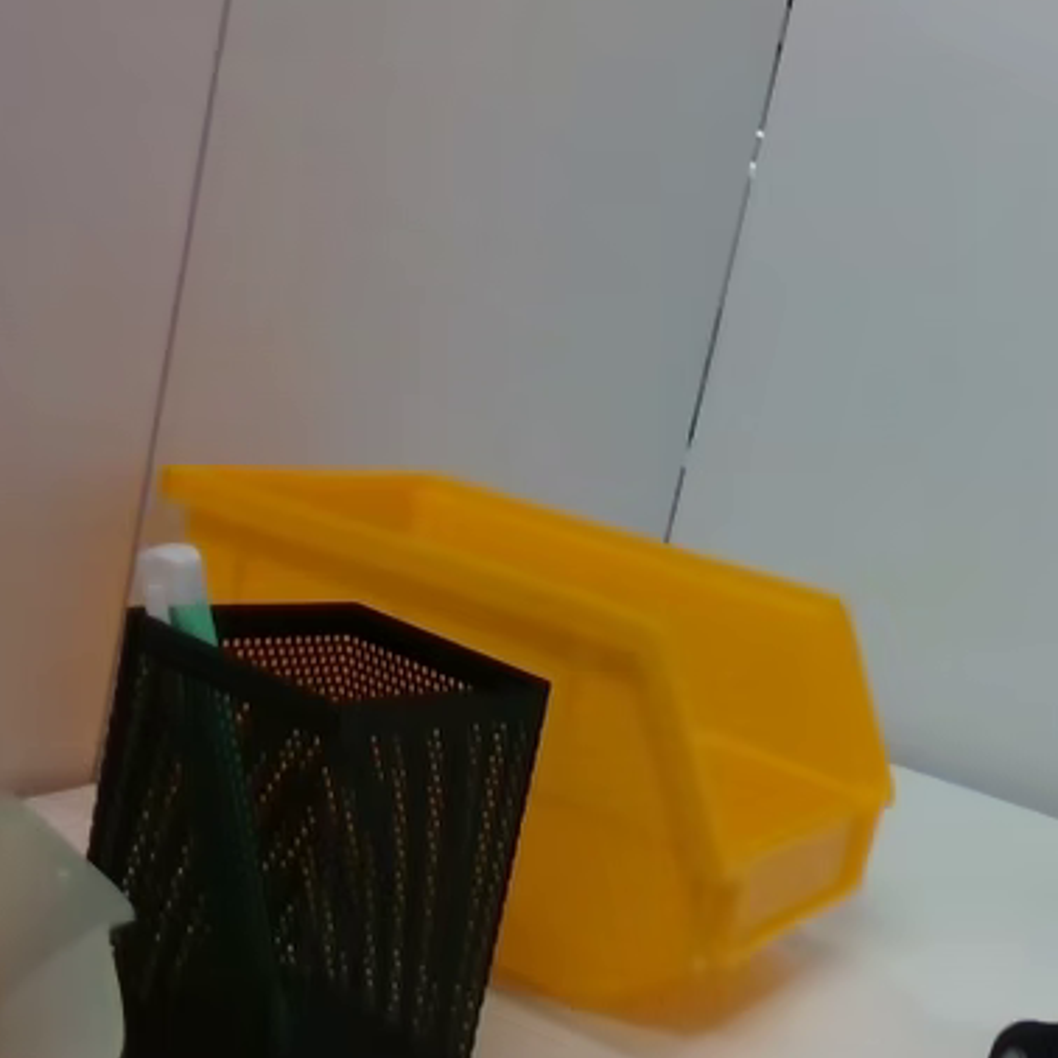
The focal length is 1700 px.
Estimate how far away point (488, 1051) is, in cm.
46.2
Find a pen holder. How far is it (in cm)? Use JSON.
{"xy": [312, 782], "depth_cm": 36.3}
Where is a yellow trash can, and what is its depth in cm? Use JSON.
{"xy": [709, 796], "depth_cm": 47.3}
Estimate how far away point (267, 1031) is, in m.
0.372
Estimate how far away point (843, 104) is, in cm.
90.6
